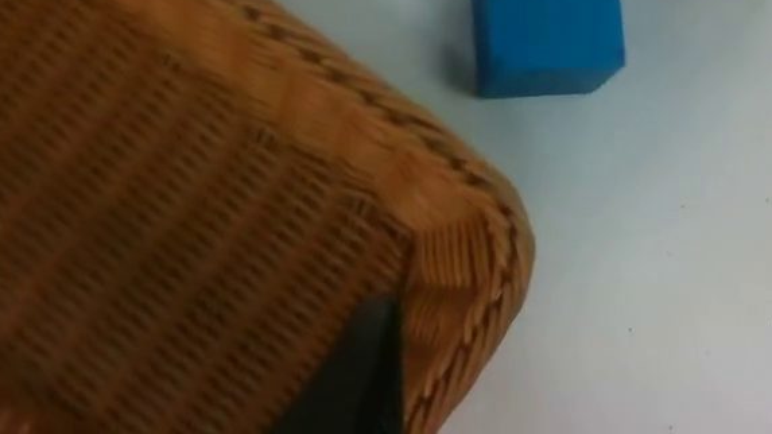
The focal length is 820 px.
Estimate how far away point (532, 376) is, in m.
0.326
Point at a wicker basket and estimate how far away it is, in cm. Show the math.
Pixel: (209, 183)
Edges: (24, 375), (286, 15)
Size in the image = √((286 - 24)² + (375 - 15)²) = 445 px
Actual size ≈ 16.8 cm
Depth = focal length · actual size / size in the image = 820 · 16.8 / 445 = 31.0 cm
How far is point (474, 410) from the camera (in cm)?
32.3
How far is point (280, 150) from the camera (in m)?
0.328
